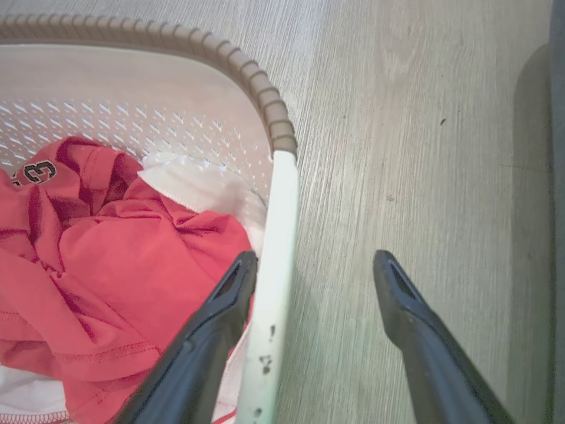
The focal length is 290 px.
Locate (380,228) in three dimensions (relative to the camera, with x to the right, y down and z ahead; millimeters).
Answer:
(91, 16, 264)

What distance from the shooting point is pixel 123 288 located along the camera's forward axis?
0.681 feet

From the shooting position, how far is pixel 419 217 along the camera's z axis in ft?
0.853

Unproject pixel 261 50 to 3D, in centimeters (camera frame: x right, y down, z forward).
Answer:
(-2.4, -18.5, 33.5)

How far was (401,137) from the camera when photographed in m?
0.282

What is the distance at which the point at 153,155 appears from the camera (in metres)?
0.218

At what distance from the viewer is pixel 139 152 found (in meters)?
0.225

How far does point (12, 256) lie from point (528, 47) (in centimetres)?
49.5

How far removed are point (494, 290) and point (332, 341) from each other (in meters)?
0.146

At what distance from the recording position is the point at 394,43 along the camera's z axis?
311mm

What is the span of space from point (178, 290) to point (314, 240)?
0.123m

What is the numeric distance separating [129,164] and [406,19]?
32.8cm

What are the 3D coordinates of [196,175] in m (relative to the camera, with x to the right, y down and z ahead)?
(-0.061, -0.026, 0.214)

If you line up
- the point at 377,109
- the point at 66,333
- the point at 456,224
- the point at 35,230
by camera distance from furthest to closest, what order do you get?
the point at 377,109, the point at 456,224, the point at 35,230, the point at 66,333

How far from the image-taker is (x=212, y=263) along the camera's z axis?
21.9 cm

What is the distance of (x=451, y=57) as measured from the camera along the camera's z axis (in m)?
0.296

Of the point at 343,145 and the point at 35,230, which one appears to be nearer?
the point at 35,230

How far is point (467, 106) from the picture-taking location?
27.8 cm

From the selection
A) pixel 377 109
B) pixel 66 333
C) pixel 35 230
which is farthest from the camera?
pixel 377 109

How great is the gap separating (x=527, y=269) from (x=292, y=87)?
0.938 feet

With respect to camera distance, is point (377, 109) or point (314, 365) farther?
point (377, 109)

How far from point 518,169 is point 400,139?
0.373 ft
